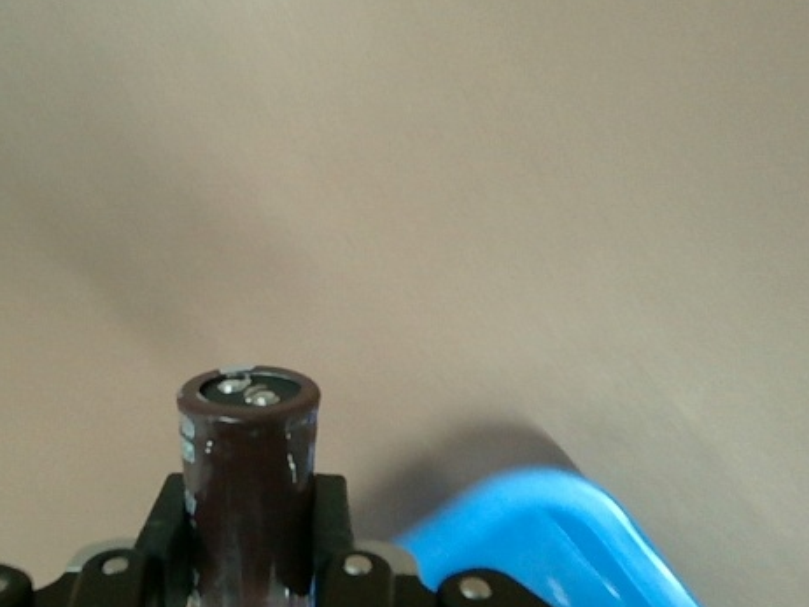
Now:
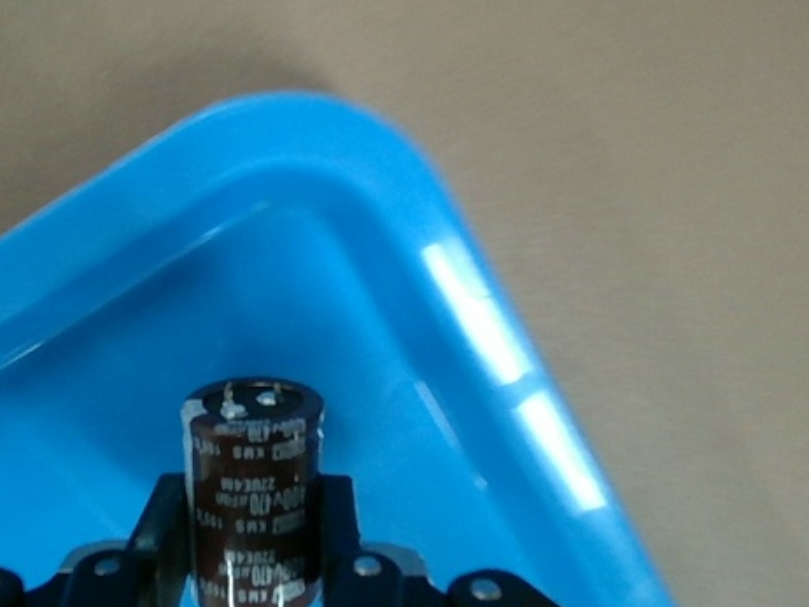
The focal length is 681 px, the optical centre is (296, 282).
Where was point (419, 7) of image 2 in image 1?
[591, 390]
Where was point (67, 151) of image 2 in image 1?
[398, 483]
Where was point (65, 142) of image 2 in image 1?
[397, 479]
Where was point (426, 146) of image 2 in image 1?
[605, 463]
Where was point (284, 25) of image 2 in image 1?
[515, 407]
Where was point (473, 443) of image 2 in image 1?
out of view
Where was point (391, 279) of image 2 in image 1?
[597, 550]
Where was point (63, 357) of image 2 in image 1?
hidden
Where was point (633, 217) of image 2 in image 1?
[742, 492]
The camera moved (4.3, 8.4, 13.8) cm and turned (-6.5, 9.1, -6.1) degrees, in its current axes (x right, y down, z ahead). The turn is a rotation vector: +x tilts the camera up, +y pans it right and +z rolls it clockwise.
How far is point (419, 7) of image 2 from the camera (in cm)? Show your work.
In image 1: (591, 390)
Lens distortion: small
Corrected for the turn = (591, 390) rotated by (6.5, -9.1, 6.1) degrees = (459, 331)
Parallax in y = 331 − 7 = 324 px
Pixels from centre = 331 − 282 = 49 px
Depth = (focal length × move down − pixels from centre × move ahead) ÷ parallax = (681 × 8.4 − 49 × 13.8) ÷ 324 = (5720.4 − 676.2) ÷ 324 = 5044.2 ÷ 324 = 15.6 cm
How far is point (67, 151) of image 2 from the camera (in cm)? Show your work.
In image 1: (398, 483)
Lens distortion: small
Corrected for the turn = (398, 483) rotated by (6.5, -9.1, 6.1) degrees = (271, 404)
Parallax in y = 404 − 151 = 253 px
Pixels from centre = 404 − 282 = 122 px
Depth = (focal length × move down − pixels from centre × move ahead) ÷ parallax = (681 × 8.4 − 122 × 13.8) ÷ 253 = (5720.4 − 1683.6) ÷ 253 = 4036.8 ÷ 253 = 16.0 cm
